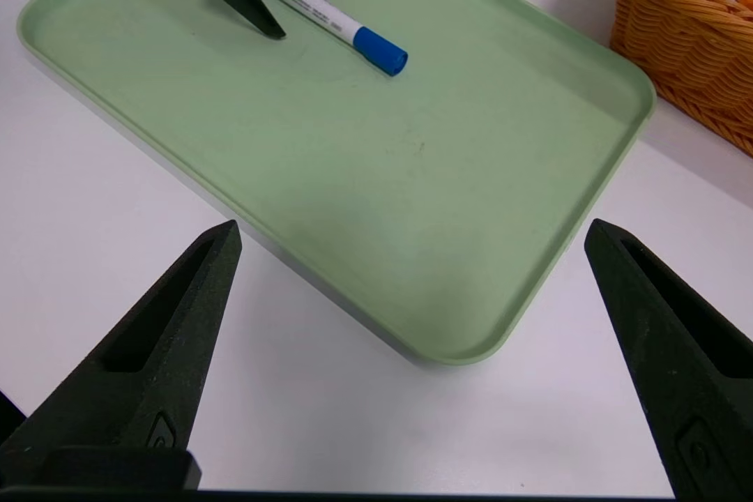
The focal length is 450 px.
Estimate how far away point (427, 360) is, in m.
0.245
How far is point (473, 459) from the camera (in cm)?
22.7
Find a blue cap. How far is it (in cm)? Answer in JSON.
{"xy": [383, 53], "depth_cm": 30.8}
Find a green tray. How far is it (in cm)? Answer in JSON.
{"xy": [420, 176], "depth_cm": 28.8}
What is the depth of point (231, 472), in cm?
21.8
